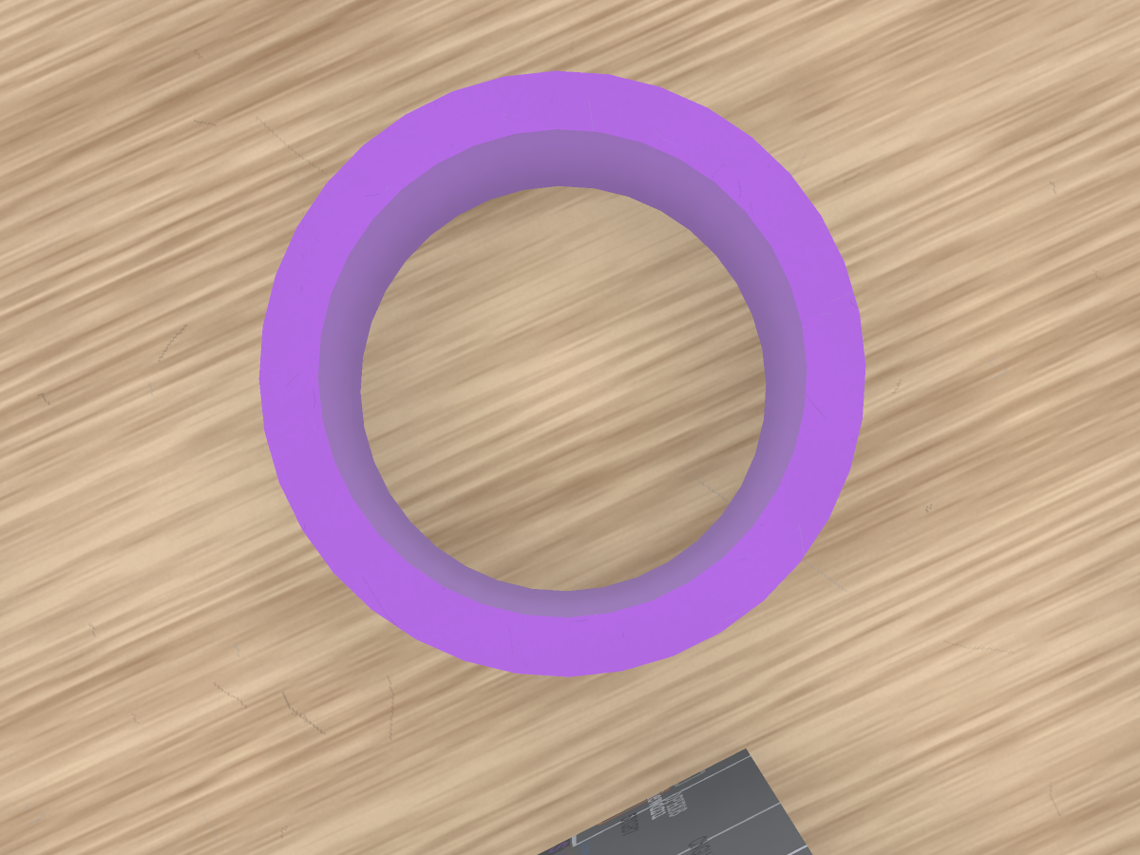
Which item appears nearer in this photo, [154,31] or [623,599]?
[623,599]

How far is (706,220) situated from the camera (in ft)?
0.862

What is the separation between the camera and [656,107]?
234mm

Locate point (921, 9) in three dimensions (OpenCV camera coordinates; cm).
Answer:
(6.6, -7.9, 28.3)

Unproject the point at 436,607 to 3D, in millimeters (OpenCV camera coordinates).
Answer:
(-21, 28, 232)

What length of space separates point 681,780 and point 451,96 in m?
0.132

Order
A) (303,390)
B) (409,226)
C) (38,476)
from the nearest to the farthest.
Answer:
(303,390) < (409,226) < (38,476)

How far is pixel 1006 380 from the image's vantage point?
281 mm

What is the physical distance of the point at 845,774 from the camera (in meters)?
0.279

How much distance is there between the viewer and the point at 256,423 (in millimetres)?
281

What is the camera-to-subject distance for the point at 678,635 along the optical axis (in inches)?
9.14

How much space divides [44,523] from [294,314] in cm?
8.1

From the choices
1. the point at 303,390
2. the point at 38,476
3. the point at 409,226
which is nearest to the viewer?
the point at 303,390

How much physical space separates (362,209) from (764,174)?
63 millimetres

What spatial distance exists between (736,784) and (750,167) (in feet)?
0.342

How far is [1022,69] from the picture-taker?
28.3 cm

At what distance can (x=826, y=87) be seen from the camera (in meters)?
0.283

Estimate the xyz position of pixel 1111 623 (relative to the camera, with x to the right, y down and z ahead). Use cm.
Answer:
(10.1, 3.7, 28.0)

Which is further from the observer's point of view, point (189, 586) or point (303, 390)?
point (189, 586)

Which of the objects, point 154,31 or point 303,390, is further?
point 154,31

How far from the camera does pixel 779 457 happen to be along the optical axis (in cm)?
24.6

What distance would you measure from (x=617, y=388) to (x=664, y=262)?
0.025m

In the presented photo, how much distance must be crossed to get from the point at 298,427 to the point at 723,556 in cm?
6.9
